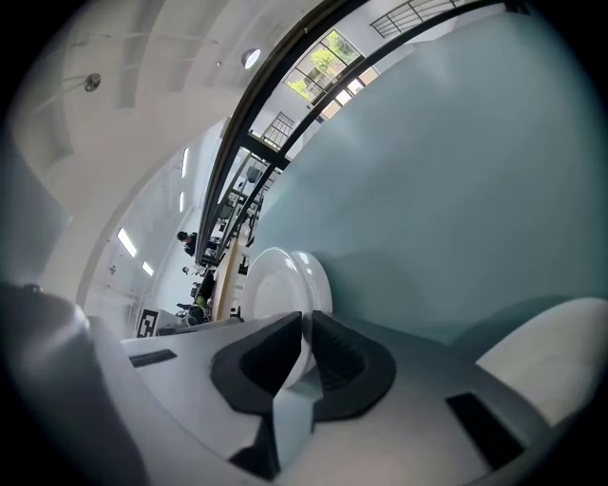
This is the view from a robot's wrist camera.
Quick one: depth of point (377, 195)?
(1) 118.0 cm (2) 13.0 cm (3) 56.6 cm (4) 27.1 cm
2
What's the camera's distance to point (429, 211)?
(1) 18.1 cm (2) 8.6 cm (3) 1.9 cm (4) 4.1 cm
2
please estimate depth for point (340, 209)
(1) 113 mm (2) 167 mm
2
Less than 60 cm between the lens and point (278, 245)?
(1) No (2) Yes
2
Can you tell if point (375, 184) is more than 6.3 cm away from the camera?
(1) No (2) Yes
2
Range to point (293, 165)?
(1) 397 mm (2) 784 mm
1
